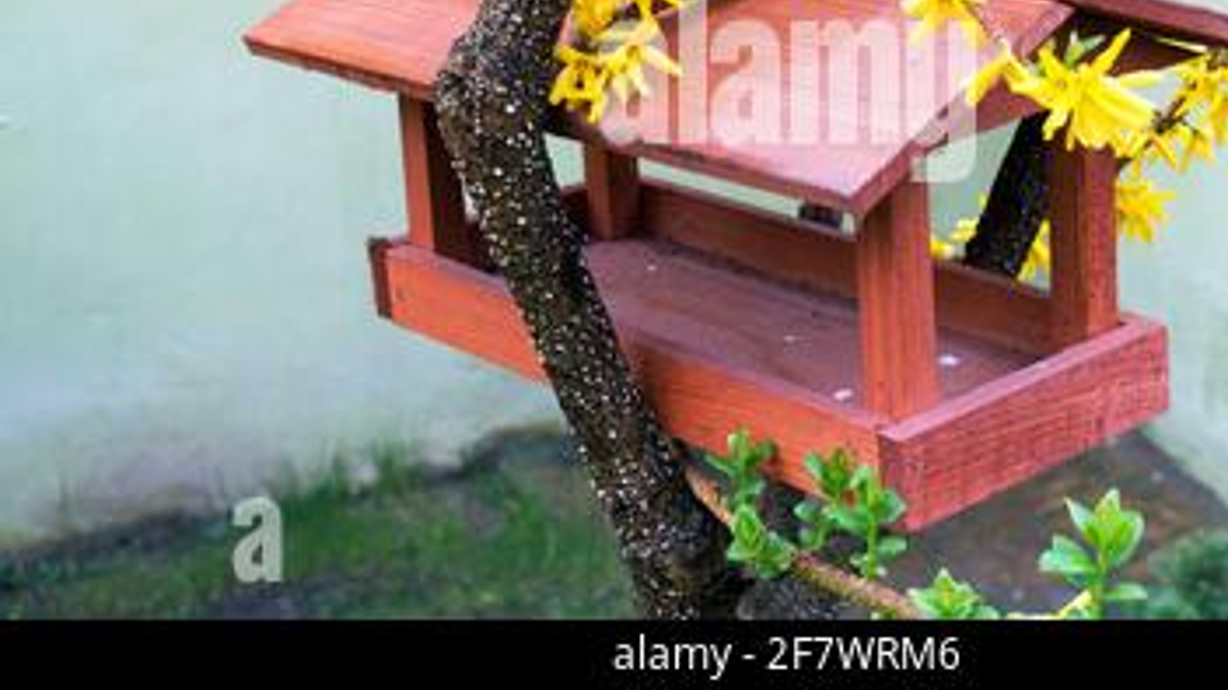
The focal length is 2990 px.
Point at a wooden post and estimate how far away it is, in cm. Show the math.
Pixel: (897, 302)
Opposite edges: (897, 187), (900, 418)
Span in pixels = sqrt((900 - 897)^2 + (418 - 187)^2) = 231 px
Real span ≈ 9.0 cm
Depth = focal length * real span / span in pixels = 2990 * 9.0 / 231 = 116.5 cm
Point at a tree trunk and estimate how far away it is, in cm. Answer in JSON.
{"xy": [572, 299], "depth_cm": 118.6}
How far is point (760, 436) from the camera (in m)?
1.208
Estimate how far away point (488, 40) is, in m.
1.153
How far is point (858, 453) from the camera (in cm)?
116.1
